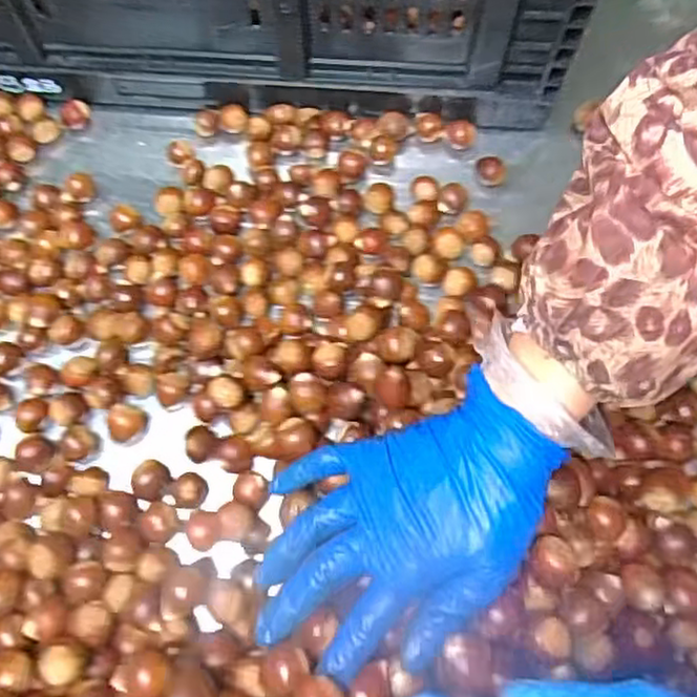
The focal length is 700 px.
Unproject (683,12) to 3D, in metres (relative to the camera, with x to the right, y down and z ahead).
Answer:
(0.284, -0.286, 0.560)

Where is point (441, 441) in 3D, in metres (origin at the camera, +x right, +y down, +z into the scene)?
(0.046, 0.042, 0.386)

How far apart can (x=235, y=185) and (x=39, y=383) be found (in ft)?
0.61

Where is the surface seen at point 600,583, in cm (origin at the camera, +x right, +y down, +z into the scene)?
(12.6, 11.1, 40.5)

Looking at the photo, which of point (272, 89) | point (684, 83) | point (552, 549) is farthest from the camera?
point (272, 89)

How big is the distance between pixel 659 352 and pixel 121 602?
0.30m

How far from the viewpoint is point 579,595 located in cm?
40.0

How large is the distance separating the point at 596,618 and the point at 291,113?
367mm

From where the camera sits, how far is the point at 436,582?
373 millimetres

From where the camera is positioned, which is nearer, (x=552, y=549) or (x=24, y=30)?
(x=552, y=549)

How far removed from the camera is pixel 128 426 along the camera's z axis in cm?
45.1

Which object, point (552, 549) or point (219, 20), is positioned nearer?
point (552, 549)

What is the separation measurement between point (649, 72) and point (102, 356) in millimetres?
362

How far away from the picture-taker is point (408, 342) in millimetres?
443

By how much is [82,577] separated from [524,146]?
1.366 ft

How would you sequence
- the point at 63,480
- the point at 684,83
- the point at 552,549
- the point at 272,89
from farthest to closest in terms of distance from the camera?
the point at 272,89
the point at 63,480
the point at 552,549
the point at 684,83

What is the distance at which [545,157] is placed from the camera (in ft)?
1.75

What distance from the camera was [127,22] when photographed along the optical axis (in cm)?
45.5

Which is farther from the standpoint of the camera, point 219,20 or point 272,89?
point 272,89

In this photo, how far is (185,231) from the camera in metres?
0.49

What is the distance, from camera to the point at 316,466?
0.41m

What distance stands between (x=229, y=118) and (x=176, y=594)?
32.0cm

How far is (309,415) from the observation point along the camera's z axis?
44.7 centimetres
